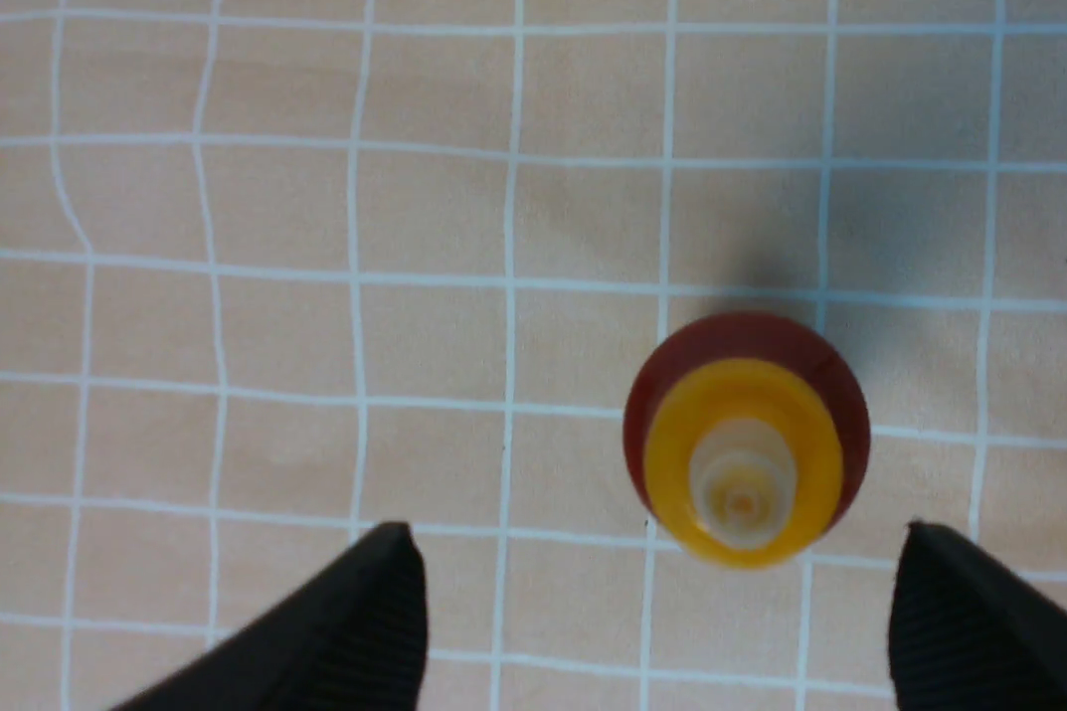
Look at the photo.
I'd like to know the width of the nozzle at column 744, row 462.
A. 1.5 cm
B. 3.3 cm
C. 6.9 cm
A
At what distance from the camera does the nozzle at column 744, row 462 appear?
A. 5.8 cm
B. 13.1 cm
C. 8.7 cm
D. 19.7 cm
B
